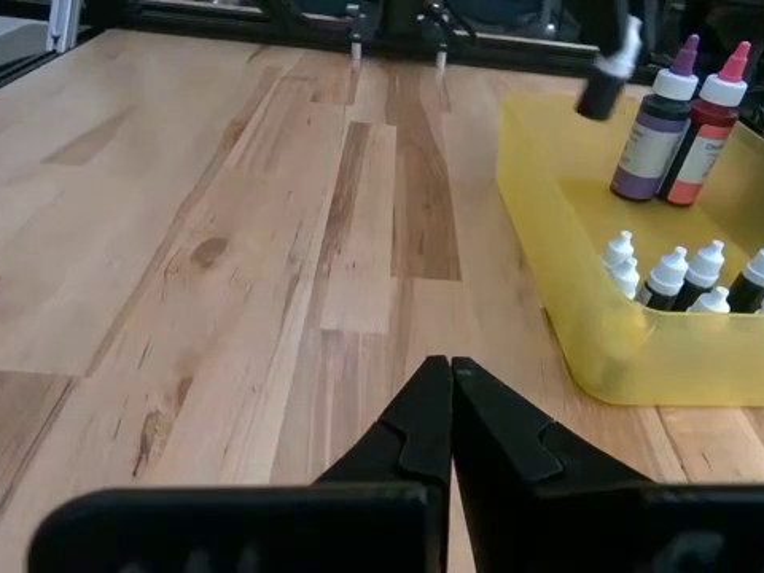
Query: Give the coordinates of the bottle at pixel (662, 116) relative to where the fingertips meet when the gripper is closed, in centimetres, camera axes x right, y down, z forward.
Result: (18.1, -14.3, 26.2)
